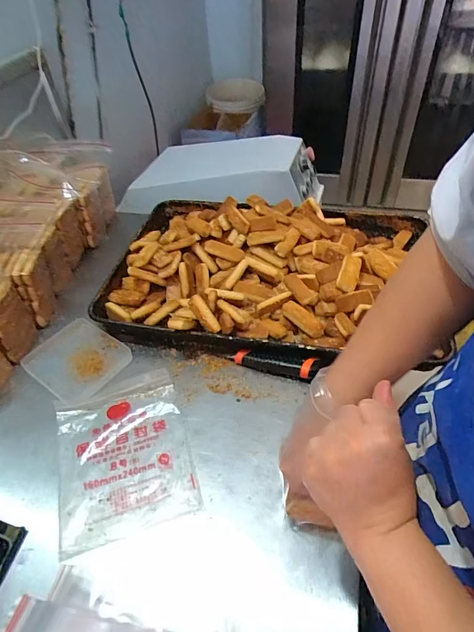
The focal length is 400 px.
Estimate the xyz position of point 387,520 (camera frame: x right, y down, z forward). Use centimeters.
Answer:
(11.3, 15.3, 29.8)

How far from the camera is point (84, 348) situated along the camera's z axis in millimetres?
692

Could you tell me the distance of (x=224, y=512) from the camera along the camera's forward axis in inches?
19.37

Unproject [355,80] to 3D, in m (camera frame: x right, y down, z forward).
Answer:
(0.470, -0.937, 1.584)

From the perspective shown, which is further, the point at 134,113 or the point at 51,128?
the point at 134,113

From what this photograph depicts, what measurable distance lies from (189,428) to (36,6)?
1.116 meters

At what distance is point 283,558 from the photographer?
459 mm

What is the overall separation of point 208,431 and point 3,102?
0.872m

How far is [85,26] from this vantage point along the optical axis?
1.185 m

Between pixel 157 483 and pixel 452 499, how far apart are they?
0.356 m

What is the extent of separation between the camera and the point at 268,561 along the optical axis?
0.457 meters

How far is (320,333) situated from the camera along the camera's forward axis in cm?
64.7

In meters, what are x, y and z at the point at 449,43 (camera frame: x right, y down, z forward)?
(1.206, -1.551, 2.263)

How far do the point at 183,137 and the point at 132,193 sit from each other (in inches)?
28.02

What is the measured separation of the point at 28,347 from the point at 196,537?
44.5 centimetres

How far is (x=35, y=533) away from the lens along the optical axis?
0.489 metres

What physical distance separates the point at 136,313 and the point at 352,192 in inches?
62.07

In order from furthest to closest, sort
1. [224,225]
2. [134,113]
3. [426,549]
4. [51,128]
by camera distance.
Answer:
[134,113] > [51,128] > [224,225] > [426,549]

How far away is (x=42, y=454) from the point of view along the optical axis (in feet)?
1.841

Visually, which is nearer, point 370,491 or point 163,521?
point 370,491

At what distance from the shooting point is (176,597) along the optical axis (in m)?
0.424

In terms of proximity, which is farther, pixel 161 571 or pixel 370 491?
pixel 161 571

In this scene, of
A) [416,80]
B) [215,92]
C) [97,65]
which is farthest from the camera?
[215,92]
